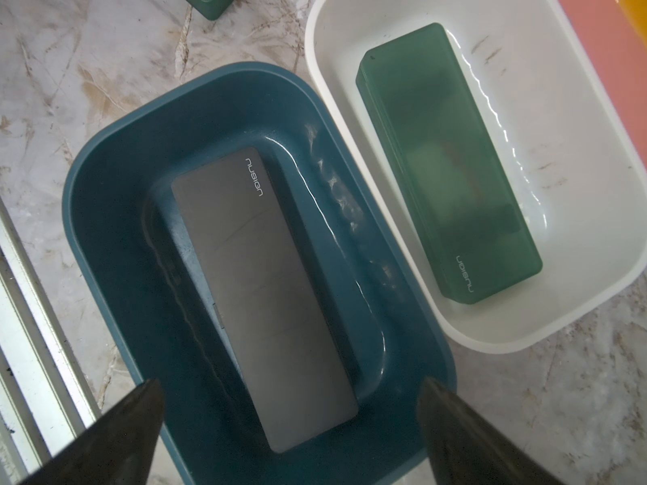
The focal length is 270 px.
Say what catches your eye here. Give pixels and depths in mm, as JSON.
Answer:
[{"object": "black case", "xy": [266, 294], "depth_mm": 193}, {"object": "green case", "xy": [447, 168], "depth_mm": 224}]

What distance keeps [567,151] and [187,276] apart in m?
0.30

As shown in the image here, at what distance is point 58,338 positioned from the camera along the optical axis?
187 mm

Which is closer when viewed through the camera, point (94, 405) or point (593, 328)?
point (94, 405)

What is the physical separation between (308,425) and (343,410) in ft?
0.09

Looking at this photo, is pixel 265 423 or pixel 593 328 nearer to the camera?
pixel 265 423

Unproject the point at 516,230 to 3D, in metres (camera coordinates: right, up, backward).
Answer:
(0.144, 0.008, -0.225)

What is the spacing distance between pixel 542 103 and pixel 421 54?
0.10 meters

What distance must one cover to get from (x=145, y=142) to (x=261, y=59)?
0.12 metres

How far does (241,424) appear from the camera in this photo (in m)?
0.21

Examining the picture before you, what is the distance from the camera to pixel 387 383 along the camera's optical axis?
0.22m

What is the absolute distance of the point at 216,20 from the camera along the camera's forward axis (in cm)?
22.1

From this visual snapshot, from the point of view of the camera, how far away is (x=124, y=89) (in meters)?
0.20

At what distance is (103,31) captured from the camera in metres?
0.20

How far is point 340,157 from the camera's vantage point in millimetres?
166

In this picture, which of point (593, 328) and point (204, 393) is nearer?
point (204, 393)

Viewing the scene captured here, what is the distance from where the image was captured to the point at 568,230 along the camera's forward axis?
0.24 m

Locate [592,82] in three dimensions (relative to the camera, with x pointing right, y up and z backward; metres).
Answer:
(0.169, 0.095, -0.194)
